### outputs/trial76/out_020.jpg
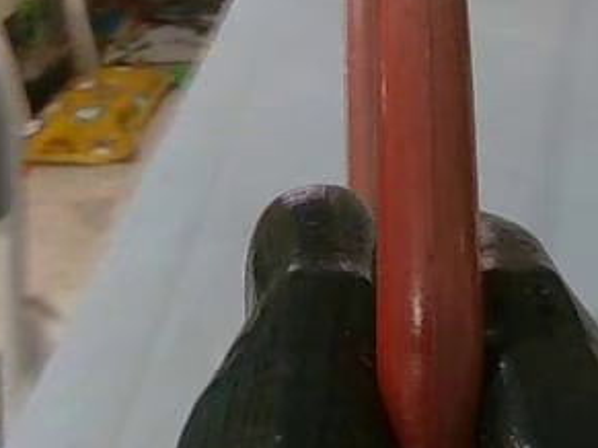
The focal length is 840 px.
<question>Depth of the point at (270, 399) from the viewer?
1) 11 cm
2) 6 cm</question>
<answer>2)</answer>
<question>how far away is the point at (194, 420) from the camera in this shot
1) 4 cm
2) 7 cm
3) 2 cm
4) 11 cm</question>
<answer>2)</answer>
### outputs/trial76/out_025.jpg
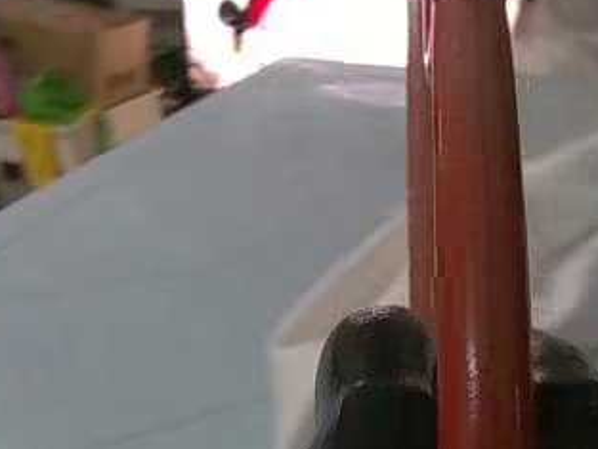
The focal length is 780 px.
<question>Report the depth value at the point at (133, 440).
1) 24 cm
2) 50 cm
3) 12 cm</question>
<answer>1)</answer>
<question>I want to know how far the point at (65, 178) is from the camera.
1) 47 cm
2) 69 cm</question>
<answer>1)</answer>
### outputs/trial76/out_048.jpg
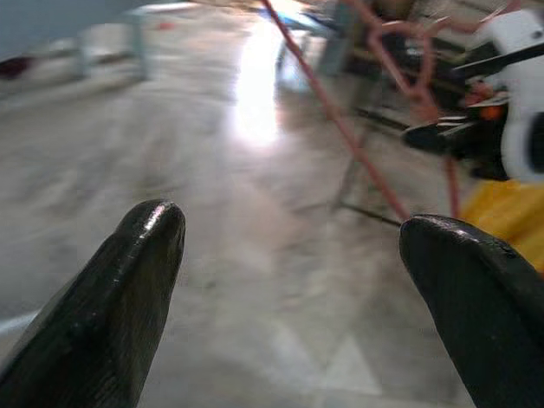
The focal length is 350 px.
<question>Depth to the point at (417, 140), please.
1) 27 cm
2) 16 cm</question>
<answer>1)</answer>
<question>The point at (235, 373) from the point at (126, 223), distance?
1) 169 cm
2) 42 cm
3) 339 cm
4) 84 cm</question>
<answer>4)</answer>
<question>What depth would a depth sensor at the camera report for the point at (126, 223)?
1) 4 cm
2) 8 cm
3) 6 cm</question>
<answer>2)</answer>
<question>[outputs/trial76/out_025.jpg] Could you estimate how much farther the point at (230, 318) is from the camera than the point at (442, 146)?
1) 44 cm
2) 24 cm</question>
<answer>2)</answer>
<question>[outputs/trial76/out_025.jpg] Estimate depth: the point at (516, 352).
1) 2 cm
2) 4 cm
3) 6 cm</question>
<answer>3)</answer>
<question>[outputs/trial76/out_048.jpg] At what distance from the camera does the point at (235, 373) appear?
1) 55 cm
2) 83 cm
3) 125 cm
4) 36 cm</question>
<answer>2)</answer>
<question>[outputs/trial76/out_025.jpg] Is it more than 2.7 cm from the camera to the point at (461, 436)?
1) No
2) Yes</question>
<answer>2)</answer>
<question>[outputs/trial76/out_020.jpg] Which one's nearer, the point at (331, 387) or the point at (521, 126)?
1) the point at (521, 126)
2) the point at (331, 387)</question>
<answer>2)</answer>
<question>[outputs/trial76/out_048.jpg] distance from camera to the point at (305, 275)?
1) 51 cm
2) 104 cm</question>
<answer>2)</answer>
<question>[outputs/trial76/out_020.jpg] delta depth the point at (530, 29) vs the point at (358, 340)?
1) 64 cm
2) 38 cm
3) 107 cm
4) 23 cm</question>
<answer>2)</answer>
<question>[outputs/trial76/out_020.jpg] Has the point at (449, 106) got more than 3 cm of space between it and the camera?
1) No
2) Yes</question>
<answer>2)</answer>
